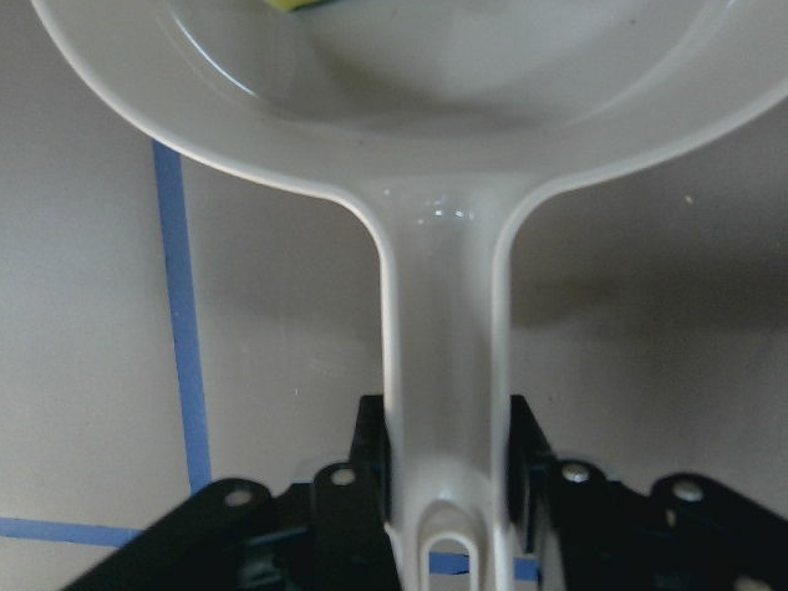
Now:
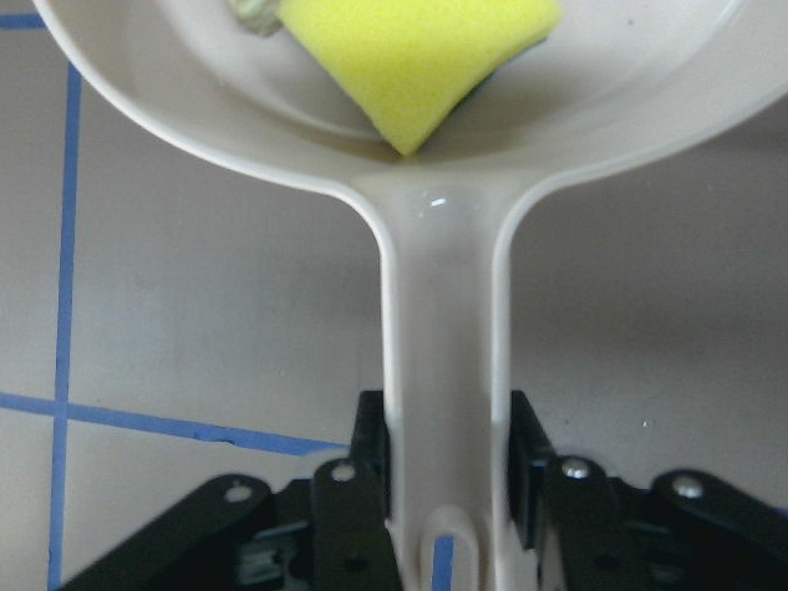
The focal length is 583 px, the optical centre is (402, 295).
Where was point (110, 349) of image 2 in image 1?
[280, 458]
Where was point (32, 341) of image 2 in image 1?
[144, 453]
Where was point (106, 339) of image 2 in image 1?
[271, 445]
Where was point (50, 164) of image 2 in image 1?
[125, 176]
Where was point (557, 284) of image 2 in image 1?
out of view
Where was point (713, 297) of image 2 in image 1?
out of view
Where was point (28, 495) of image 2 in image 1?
out of view
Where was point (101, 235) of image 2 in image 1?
[241, 292]
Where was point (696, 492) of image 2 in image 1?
on the gripper
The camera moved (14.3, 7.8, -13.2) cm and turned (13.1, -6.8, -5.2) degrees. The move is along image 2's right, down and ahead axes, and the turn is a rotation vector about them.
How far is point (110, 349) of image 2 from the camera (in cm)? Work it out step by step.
Match in image 1: (280, 458)
Lens distortion: small
Corrected for the turn = (280, 458) rotated by (-13.1, 6.8, 5.2) degrees = (321, 599)
Parallax in y = 599 - 349 = 250 px
Pixels from centre = 599 - 295 = 304 px
Depth = (focal length * move down - pixels from centre * move ahead) / parallax = (583 * 7.8 - 304 * (-13.2)) / 250 = (4547.4 - (-4012.8)) / 250 = 8560.2 / 250 = 34.2 cm
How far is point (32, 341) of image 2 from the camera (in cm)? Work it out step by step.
Match in image 1: (144, 453)
Lens distortion: small
Corrected for the turn = (144, 453) rotated by (-13.1, 6.8, 5.2) degrees = (185, 573)
Parallax in y = 573 - 341 = 232 px
Pixels from centre = 573 - 295 = 278 px
Depth = (focal length * move down - pixels from centre * move ahead) / parallax = (583 * 7.8 - 278 * (-13.2)) / 232 = (4547.4 - (-3669.6)) / 232 = 8217 / 232 = 35.4 cm
